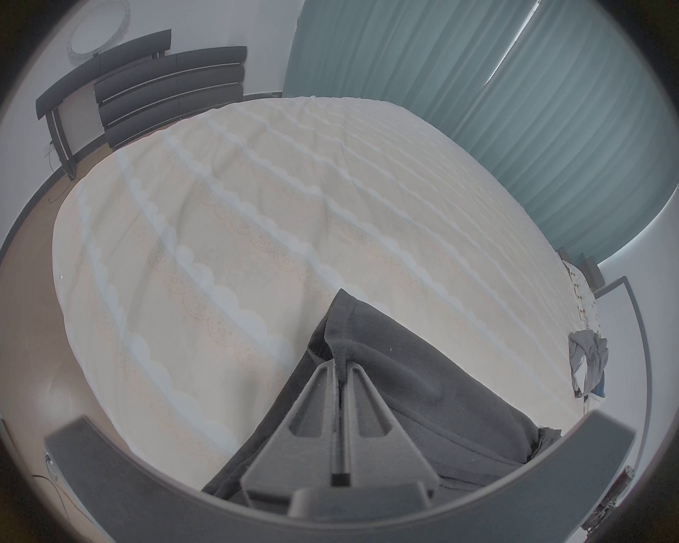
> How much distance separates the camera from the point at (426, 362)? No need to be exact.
Roughly 14 cm from the viewpoint.
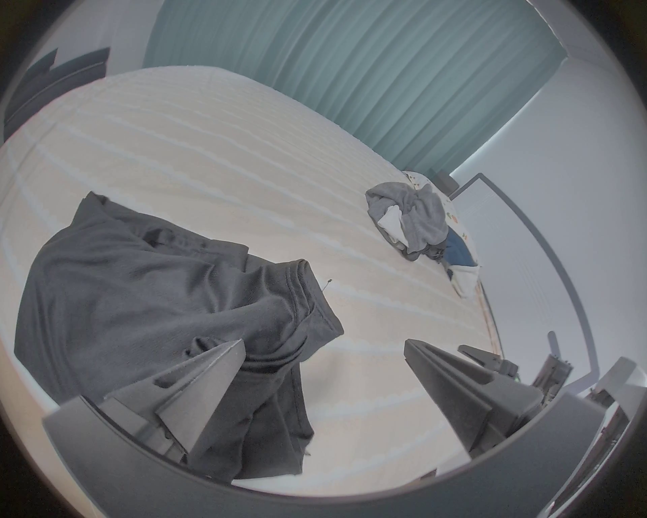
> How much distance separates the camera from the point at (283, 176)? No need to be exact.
Roughly 32 cm from the viewpoint.
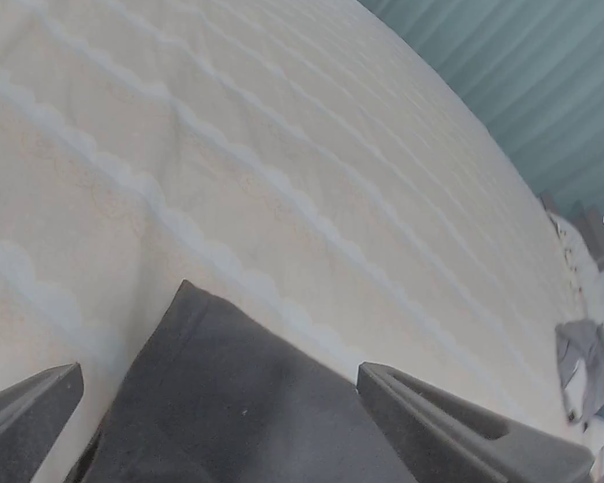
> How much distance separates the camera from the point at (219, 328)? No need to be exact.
Roughly 13 cm from the viewpoint.
